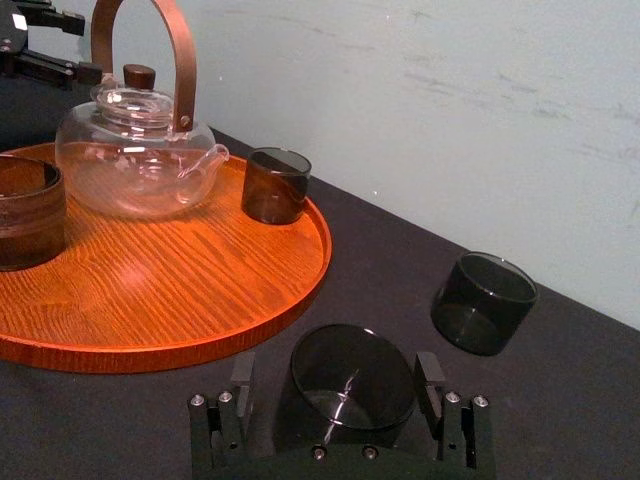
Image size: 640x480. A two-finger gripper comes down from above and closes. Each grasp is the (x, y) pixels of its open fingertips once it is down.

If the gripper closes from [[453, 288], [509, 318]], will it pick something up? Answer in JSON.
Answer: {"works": false, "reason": "too_narrow"}

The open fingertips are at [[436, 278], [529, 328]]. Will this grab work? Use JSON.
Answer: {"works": true}

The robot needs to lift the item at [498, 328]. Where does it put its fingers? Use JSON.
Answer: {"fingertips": [[434, 276], [532, 331]]}

